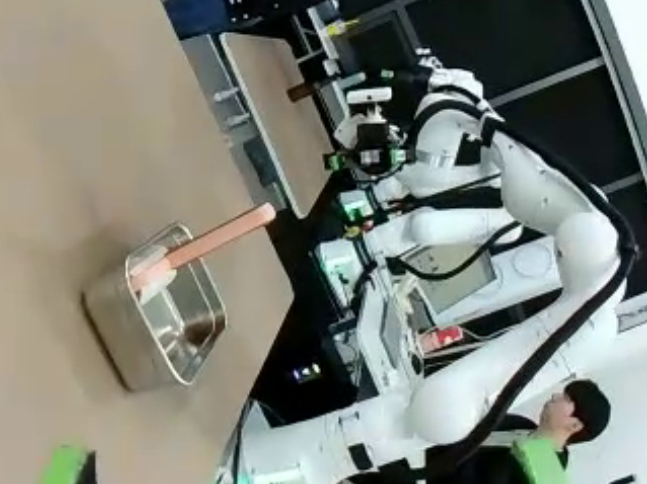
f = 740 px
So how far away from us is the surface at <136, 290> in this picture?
0.622 m.

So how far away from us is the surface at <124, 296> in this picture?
0.592 m.

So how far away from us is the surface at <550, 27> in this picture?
4.100 m.

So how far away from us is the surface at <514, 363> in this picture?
1.040 m.

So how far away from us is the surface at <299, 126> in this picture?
2.518 m.

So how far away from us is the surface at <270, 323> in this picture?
1.086 m.

